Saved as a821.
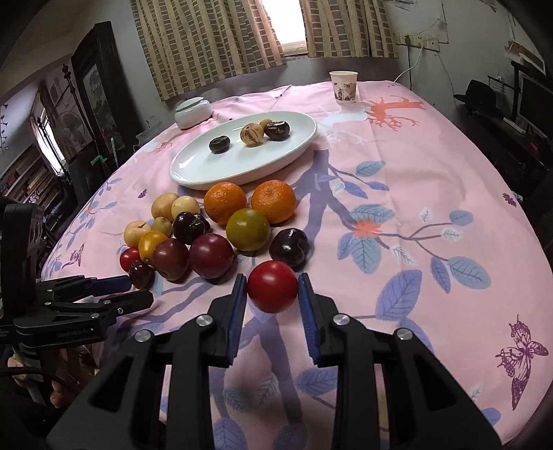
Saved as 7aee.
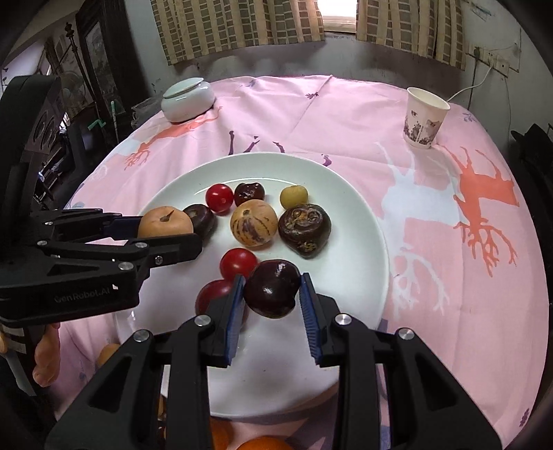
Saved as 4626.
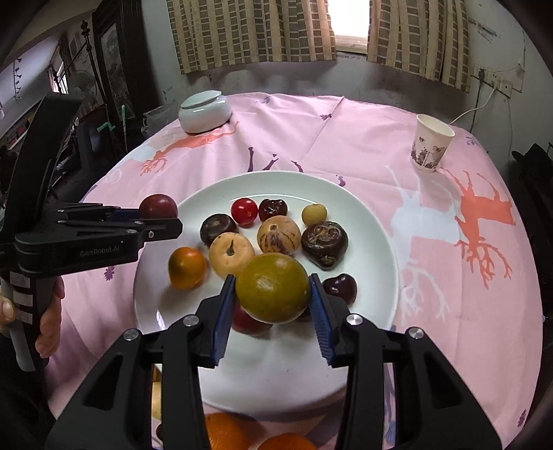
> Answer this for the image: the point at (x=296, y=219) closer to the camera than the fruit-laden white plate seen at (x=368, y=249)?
no
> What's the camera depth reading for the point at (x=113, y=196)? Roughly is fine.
34 centimetres
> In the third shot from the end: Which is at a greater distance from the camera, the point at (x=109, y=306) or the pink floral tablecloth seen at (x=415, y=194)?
the pink floral tablecloth seen at (x=415, y=194)
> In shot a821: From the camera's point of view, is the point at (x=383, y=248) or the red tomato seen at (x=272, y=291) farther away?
the point at (x=383, y=248)
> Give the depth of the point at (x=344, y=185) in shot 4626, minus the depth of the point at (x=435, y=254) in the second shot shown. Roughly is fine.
12 centimetres
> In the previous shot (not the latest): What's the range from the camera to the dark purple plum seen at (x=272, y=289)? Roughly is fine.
10 centimetres
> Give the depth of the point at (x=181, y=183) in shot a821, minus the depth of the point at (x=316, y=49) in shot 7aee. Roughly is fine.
-44 centimetres
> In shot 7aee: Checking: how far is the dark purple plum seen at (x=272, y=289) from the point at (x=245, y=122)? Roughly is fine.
34 centimetres
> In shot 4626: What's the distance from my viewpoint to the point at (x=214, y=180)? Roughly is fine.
32 centimetres
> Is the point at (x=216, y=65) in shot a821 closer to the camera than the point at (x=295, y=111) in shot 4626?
no
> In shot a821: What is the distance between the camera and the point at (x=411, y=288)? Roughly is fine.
13 centimetres
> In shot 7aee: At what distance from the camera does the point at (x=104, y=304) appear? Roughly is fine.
6 centimetres
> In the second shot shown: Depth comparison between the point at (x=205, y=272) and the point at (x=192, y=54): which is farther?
the point at (x=192, y=54)
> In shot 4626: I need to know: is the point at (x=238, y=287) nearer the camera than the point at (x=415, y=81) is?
yes
